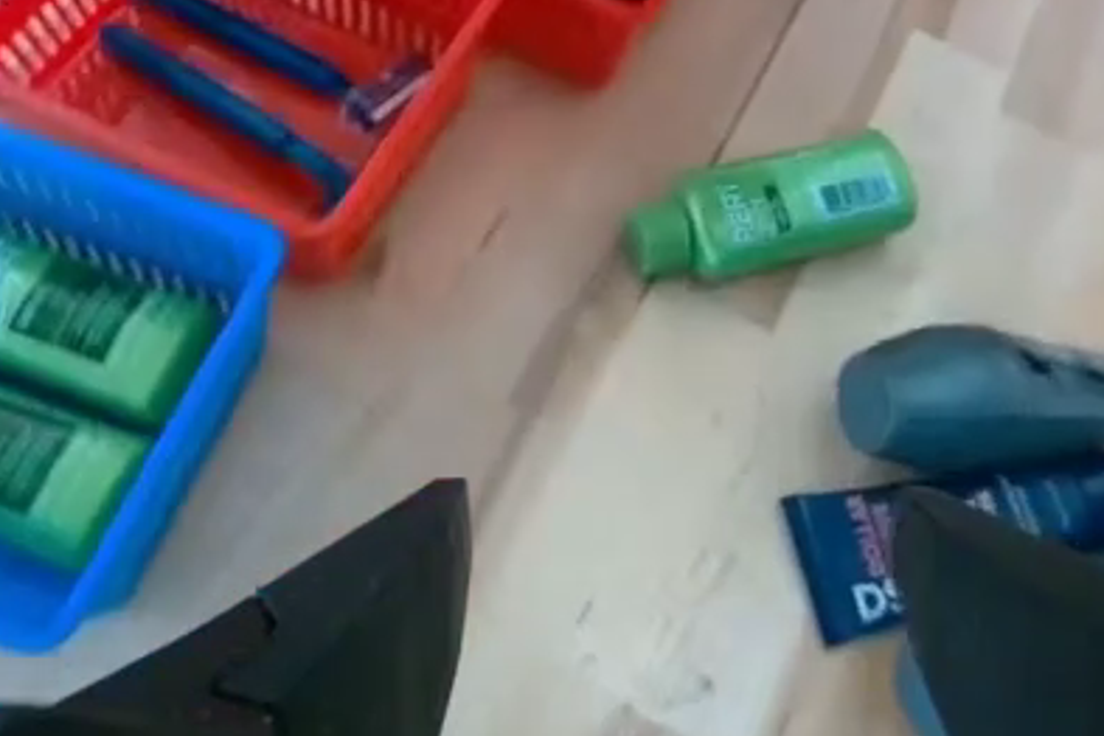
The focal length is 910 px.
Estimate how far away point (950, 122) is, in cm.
35.0
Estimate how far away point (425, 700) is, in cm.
8.8
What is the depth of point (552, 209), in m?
0.31
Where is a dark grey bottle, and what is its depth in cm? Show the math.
Position in the image: (964, 397)
Edges: (1007, 335), (1007, 464)
Size in pixels = 464 − 335 = 129 px
Actual size ≈ 3.8 cm
Depth = focal length × actual size / size in pixels = 910 × 3.8 / 129 = 26.8 cm
